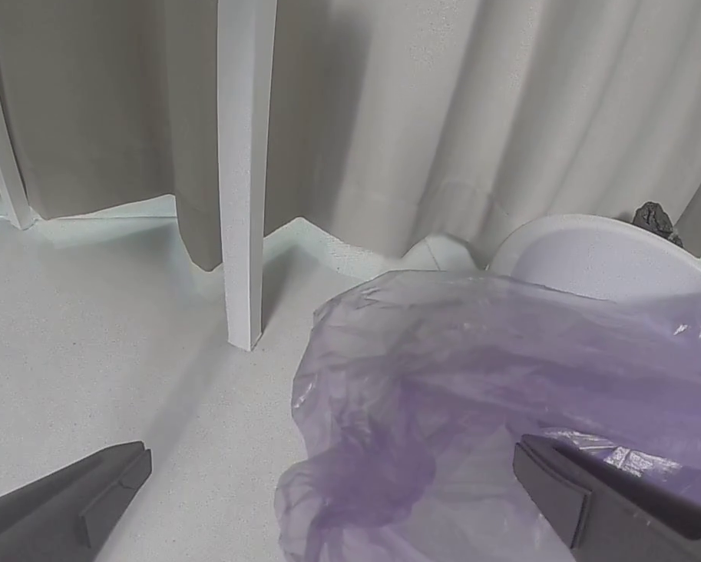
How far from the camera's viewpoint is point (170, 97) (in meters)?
0.31

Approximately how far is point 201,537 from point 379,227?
368 mm

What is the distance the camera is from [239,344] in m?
0.40

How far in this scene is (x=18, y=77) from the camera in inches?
12.29

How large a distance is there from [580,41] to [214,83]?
0.35 meters

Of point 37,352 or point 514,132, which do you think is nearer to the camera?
point 37,352

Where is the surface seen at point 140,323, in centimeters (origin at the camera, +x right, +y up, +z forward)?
(-22.6, -4.8, 39.8)

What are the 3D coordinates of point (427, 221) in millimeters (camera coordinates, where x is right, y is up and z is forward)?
(101, 77, 514)

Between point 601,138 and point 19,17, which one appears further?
point 601,138

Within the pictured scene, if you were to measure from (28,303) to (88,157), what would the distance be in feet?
0.62

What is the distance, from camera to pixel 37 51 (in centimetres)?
30.0

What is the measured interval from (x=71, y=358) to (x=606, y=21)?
620mm

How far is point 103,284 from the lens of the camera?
16.61 inches

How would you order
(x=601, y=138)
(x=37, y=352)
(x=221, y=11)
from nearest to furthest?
(x=221, y=11), (x=37, y=352), (x=601, y=138)

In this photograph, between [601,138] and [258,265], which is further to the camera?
[601,138]

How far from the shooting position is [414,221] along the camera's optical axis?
0.46 metres

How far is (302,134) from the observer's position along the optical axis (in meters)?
0.43

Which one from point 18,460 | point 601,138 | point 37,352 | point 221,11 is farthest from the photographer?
point 601,138

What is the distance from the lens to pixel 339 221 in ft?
1.61

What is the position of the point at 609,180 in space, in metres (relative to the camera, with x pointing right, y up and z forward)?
(0.338, 0.125, 0.457)

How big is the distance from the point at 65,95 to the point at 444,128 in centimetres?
41.2

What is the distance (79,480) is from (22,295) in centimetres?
46.2

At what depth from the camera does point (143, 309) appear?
1.349ft
